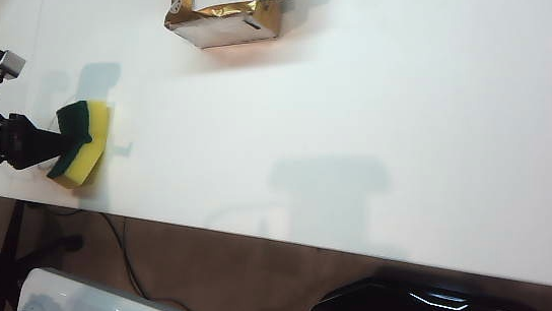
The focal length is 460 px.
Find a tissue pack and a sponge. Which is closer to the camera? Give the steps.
Tissue pack: pixel (244, 20), depth ~ 38.5 cm
Sponge: pixel (84, 120), depth ~ 53.9 cm
Comparison: 38.5 < 53.9
Closer: tissue pack
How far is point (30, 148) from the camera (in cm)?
51.3
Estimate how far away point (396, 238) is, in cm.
32.0
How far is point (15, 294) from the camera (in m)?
1.95
